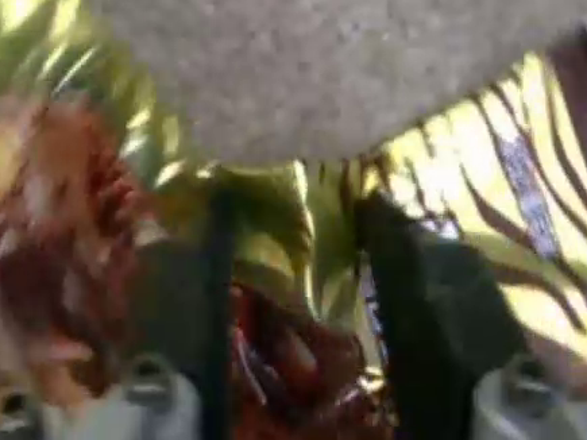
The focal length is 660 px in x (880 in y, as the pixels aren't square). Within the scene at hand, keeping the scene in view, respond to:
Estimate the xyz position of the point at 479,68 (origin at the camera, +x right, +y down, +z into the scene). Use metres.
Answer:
(0.037, -0.023, 0.136)

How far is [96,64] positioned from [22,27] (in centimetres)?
1.3

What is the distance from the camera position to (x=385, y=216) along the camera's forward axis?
4.65 inches

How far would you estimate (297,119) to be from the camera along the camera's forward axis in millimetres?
128

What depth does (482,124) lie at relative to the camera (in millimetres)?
132

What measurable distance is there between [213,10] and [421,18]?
4.1 cm

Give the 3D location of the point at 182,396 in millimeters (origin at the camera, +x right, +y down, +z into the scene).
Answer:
(-14, 17, 83)

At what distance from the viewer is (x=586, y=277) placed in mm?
129

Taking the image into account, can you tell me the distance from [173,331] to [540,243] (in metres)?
0.074

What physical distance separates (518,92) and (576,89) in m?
0.012

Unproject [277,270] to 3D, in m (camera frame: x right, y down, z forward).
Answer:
(-0.003, 0.007, 0.120)

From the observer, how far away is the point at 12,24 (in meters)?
0.110

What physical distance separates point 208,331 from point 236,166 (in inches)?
1.47

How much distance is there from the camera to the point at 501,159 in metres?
0.130

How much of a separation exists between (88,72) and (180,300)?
40 millimetres

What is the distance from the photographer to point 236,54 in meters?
0.127

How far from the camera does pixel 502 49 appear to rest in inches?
5.40

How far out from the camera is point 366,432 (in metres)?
0.118
